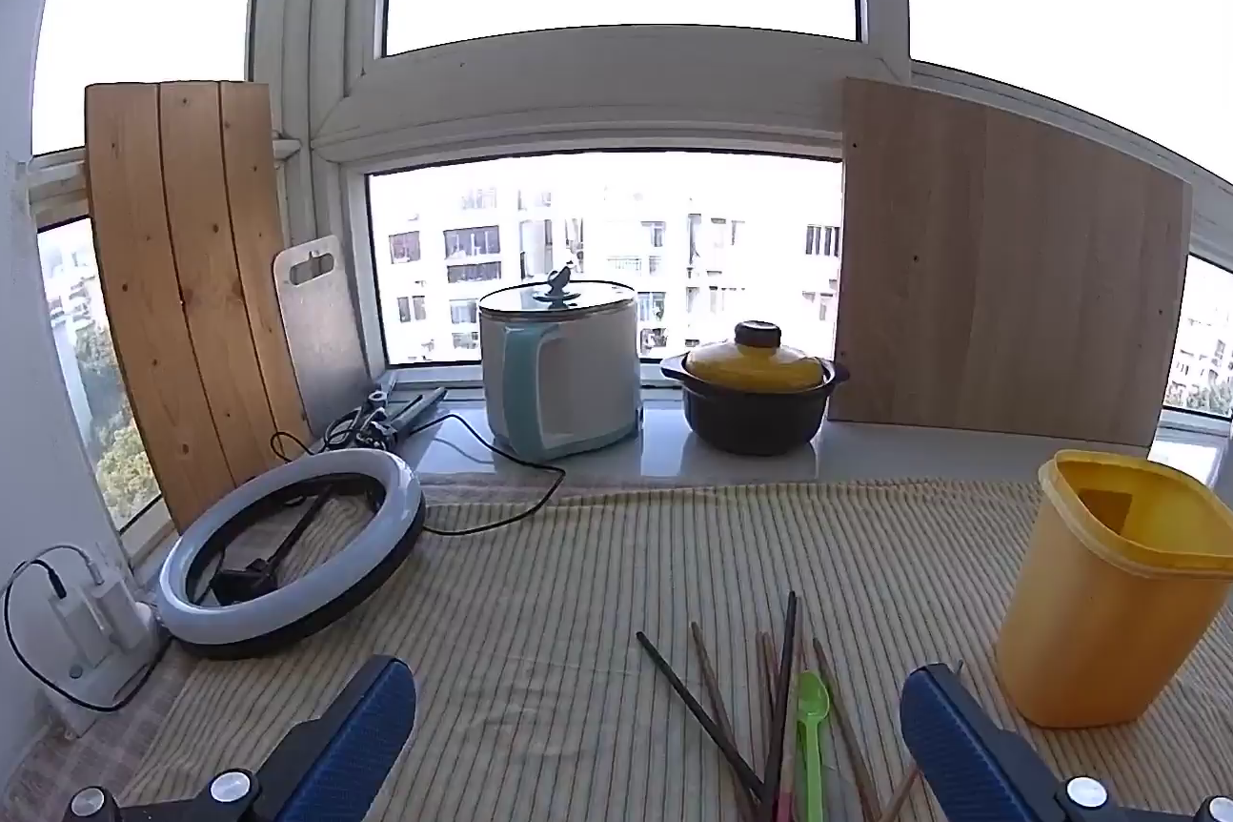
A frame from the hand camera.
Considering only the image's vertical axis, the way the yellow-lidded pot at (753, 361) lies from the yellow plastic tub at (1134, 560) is up.
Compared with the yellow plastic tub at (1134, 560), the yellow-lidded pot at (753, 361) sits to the left in the photo.
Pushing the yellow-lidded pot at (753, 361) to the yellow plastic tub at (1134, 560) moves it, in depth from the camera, closer
